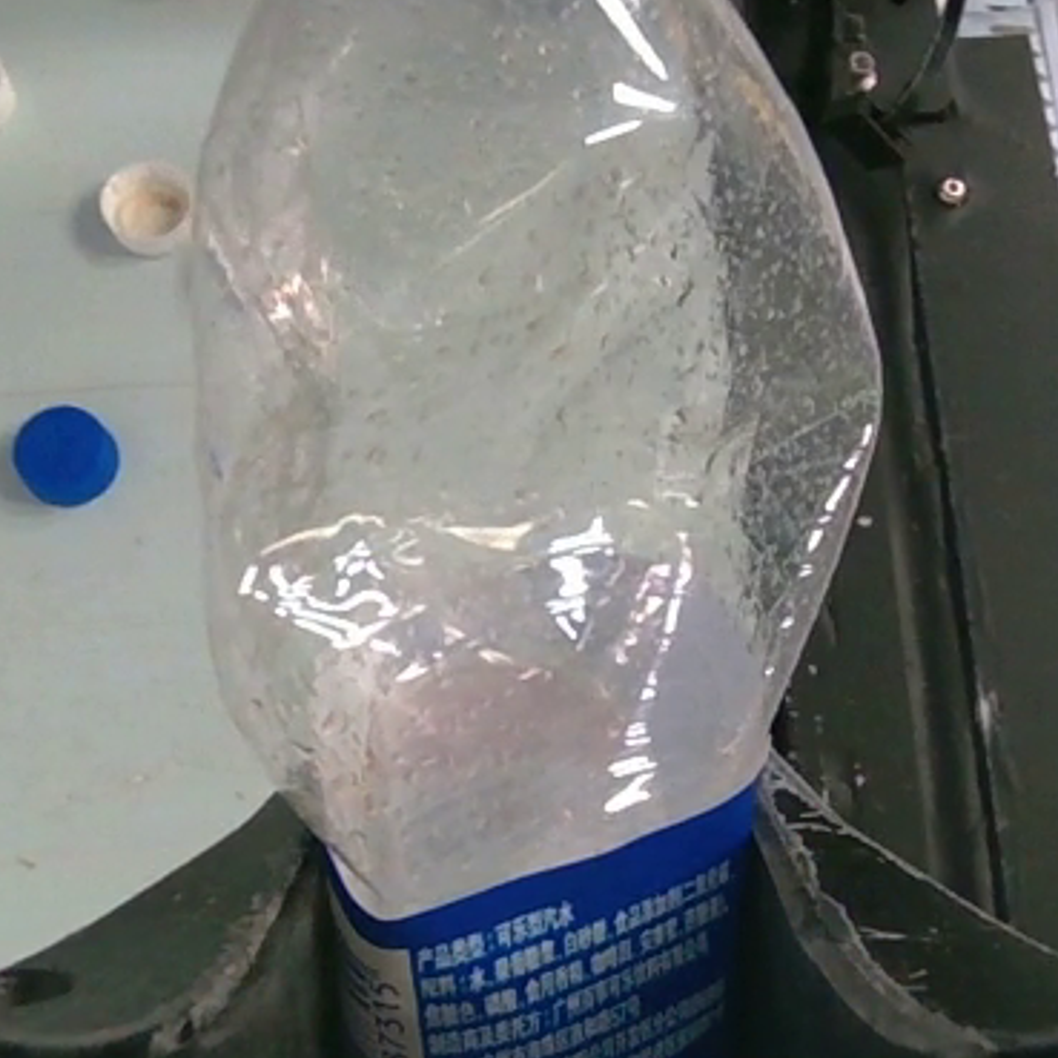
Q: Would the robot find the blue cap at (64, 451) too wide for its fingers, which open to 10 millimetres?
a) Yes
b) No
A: a
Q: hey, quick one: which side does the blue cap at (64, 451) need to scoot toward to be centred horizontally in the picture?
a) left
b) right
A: b
